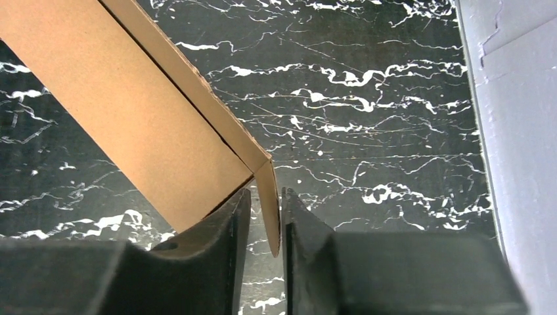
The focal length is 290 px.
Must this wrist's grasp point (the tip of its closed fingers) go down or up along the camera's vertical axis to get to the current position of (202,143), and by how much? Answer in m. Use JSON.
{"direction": "up", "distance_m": 0.028}

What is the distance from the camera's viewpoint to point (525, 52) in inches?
15.34

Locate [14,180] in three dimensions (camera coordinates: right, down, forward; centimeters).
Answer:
(-30.6, 2.3, 32.6)

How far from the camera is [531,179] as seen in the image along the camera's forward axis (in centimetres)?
38.6

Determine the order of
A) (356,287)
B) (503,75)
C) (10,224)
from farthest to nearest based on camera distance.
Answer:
(503,75)
(10,224)
(356,287)

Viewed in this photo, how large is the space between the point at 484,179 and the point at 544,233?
9.5 centimetres

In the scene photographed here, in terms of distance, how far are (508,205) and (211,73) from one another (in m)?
0.46

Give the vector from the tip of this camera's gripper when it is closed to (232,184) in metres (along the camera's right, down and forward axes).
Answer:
(-0.022, -0.003, 0.032)

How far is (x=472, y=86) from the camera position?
44.5cm

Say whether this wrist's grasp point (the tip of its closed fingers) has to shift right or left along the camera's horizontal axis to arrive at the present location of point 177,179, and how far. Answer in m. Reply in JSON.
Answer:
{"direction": "left", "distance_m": 0.056}

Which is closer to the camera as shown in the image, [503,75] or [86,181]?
[86,181]

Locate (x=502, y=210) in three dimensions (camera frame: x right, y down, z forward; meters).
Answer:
(0.328, 0.073, 0.414)

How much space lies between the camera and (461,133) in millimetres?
428

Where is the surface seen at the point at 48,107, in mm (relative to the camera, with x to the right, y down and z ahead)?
(-281, -64, 344)

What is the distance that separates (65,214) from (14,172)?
0.249ft

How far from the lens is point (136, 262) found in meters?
0.04

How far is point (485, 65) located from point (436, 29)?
9.5 cm

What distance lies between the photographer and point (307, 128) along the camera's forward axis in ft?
1.28

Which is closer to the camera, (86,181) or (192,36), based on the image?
(86,181)

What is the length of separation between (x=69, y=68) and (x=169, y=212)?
110 mm

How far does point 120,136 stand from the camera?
176 mm

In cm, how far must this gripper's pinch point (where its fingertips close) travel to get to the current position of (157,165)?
7.5

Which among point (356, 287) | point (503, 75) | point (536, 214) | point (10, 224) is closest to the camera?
point (356, 287)

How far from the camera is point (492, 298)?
29mm

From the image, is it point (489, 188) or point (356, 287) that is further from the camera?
point (489, 188)

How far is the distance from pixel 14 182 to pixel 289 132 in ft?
1.09

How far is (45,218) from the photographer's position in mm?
324
